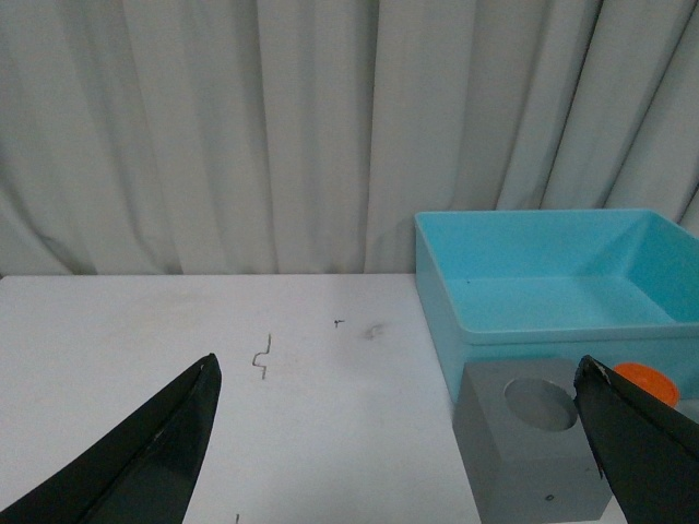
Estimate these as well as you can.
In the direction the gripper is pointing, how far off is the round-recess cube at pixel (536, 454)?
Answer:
About 10.5 cm.
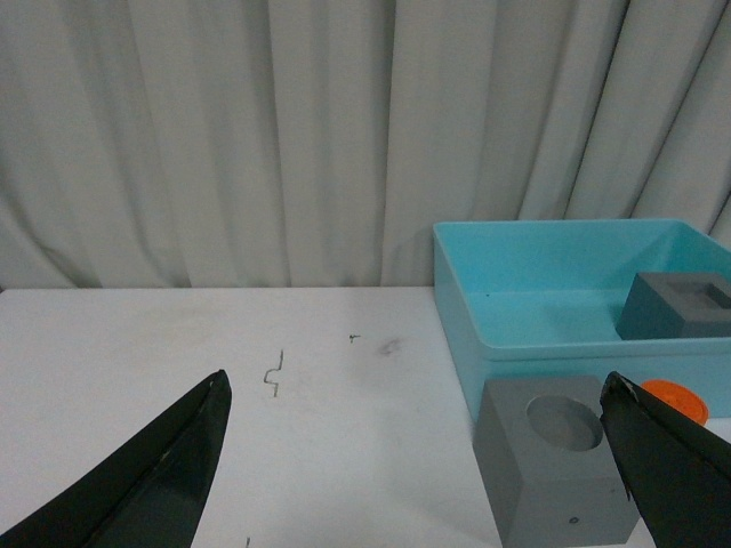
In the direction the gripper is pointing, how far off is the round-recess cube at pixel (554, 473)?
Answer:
About 10.7 cm.
